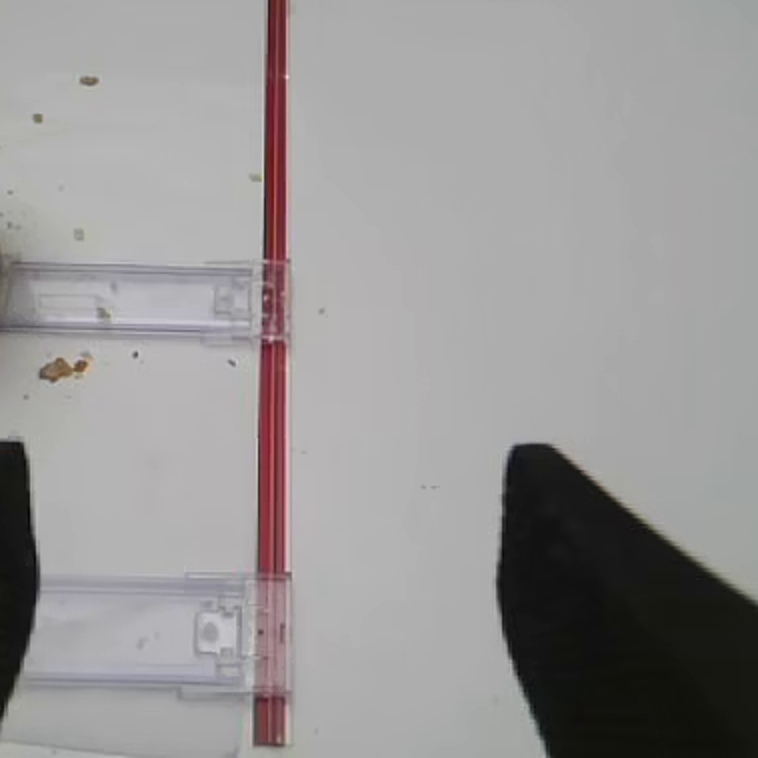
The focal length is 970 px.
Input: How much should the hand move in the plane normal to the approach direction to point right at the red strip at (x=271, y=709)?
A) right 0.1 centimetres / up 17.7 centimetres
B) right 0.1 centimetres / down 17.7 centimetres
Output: B
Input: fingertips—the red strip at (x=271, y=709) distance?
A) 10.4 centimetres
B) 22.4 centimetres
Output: B
